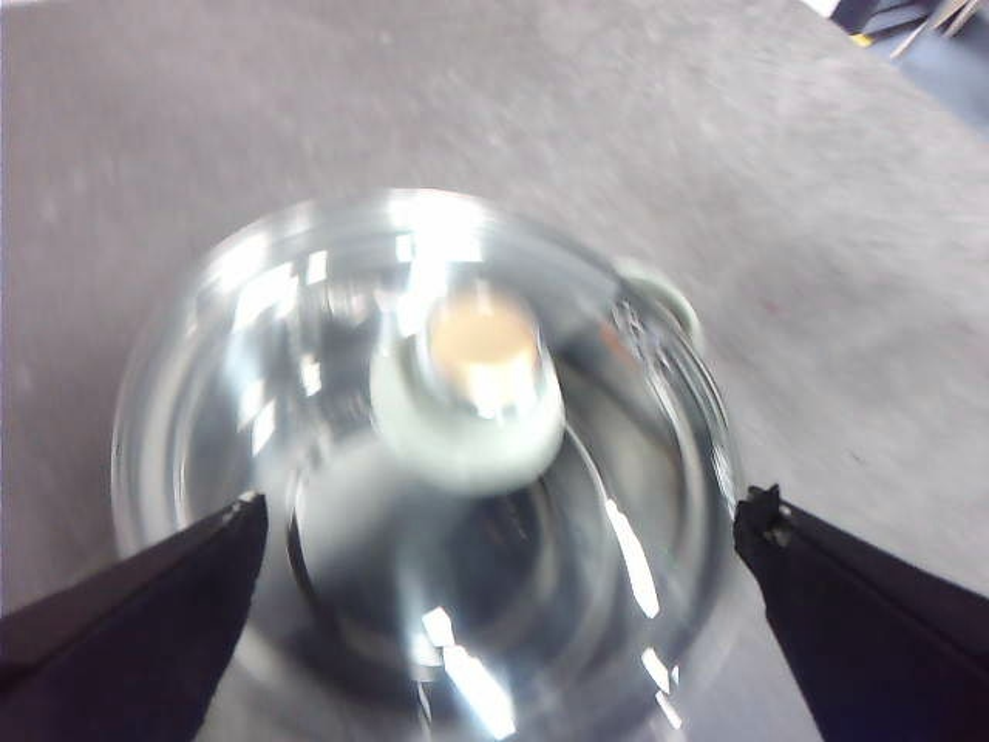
- the round green knob at (472, 388) side-to-side offset from the jaws: 1 cm left
- forward end effector travel left to the round green knob at (472, 388): 9 cm
